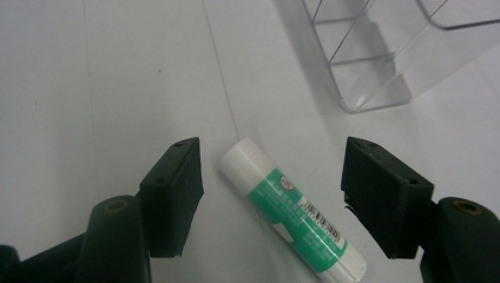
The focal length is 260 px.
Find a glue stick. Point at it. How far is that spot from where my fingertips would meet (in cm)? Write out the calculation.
Where the fingertips would meet: pixel (269, 156), depth: about 11.2 cm
Glue stick: pixel (291, 211), depth: about 13.7 cm
Forward = object depth - fingertip depth = 13.7 - 11.2 = 2.5 cm
Right of the fingertips: about 1.4 cm
Down from the fingertips: about 3.1 cm
Straight-line distance = sqrt(forward^2 + right^2 + down^2) = sqrt(2.5^2 + 1.4^2 + 3.1^2) = 4.2 cm
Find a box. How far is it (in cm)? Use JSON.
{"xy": [379, 53], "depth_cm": 14.5}
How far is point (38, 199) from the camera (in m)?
0.151
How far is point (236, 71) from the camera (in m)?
0.190
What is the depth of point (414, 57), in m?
0.125
